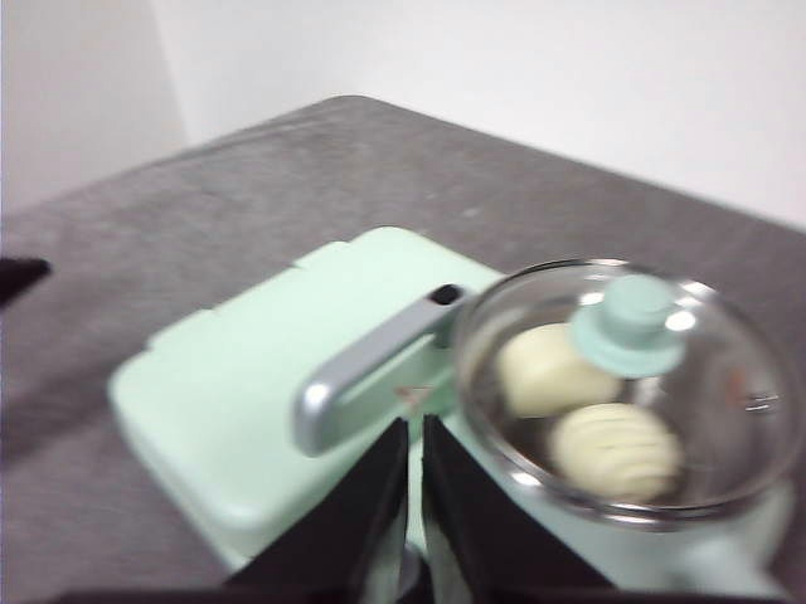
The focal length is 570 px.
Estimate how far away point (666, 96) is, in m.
0.656
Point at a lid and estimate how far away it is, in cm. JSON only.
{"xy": [705, 417], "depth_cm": 28.8}
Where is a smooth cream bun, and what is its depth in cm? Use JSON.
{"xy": [544, 370], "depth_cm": 30.3}
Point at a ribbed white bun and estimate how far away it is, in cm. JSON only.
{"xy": [617, 451], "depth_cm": 26.2}
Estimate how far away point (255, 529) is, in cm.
27.9
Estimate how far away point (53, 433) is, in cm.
43.0
